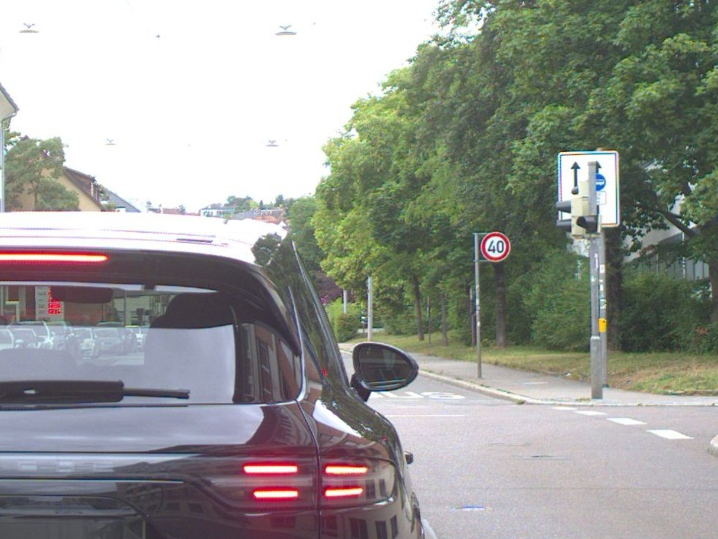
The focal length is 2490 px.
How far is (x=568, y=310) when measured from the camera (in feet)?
236

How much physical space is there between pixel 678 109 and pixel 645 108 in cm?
221

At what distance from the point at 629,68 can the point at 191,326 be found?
1549 inches

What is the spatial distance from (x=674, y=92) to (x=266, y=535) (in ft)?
117

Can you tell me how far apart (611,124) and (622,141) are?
1.49m

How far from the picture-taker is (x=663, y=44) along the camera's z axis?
4372 centimetres

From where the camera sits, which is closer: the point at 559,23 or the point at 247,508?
the point at 247,508

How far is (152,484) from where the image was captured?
530cm

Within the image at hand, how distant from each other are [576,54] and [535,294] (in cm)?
3219

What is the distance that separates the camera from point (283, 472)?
17.8ft

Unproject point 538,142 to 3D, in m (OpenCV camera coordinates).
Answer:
(3.75, -2.63, 52.22)

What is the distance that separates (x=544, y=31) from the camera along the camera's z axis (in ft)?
146

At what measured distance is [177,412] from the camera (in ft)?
17.9

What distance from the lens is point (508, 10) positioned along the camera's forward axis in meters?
53.4

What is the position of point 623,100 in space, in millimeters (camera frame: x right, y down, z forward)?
(4554, -2878, 43044)

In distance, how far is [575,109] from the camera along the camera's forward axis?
43784 millimetres

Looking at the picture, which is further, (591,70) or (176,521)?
(591,70)

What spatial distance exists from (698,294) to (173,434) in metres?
57.2

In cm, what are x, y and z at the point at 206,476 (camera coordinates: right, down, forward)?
(-33, 44, 532)

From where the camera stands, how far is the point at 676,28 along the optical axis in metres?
42.3
